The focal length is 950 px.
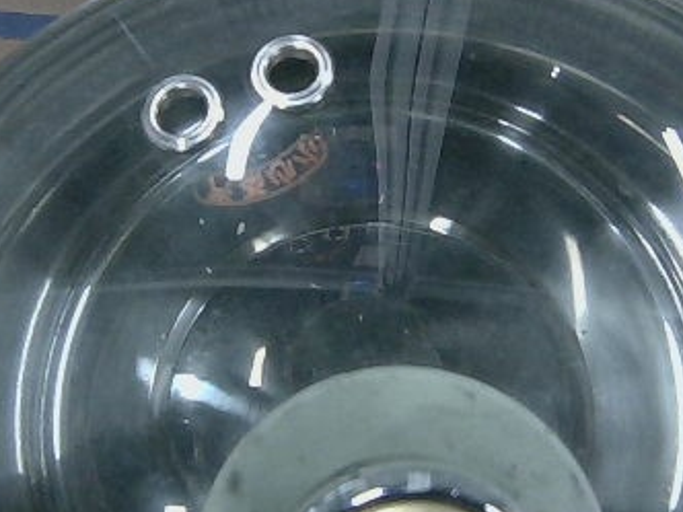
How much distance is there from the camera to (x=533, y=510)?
15.6 centimetres

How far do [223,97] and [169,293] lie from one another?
1.97 inches

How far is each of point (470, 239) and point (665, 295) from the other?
0.046 metres

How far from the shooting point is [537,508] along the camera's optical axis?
156mm

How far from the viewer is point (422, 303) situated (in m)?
0.229

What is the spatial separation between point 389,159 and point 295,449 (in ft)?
0.277

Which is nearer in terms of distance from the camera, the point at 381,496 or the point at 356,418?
the point at 381,496

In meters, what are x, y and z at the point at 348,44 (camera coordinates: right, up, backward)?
(0.002, 0.046, -0.203)

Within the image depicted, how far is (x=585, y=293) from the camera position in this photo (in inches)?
8.79

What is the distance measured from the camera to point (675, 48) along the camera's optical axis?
0.631 ft

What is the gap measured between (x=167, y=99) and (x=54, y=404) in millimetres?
76

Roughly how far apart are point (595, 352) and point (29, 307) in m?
0.131

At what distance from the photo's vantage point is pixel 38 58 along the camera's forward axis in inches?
7.47

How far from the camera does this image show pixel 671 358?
0.717 ft

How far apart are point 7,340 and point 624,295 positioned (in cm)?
14.0

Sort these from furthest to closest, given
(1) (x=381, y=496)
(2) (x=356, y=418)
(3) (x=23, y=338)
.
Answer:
(3) (x=23, y=338) > (2) (x=356, y=418) > (1) (x=381, y=496)

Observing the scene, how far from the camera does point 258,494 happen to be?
6.14 inches

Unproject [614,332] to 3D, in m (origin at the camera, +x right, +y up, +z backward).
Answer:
(0.064, -0.018, -0.223)

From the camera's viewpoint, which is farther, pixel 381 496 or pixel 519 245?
pixel 519 245

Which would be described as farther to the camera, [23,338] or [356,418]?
[23,338]

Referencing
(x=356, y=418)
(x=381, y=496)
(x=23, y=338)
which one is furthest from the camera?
(x=23, y=338)

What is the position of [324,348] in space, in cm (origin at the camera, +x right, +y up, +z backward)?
(-0.4, -2.2, -22.8)

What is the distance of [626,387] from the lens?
0.224 metres
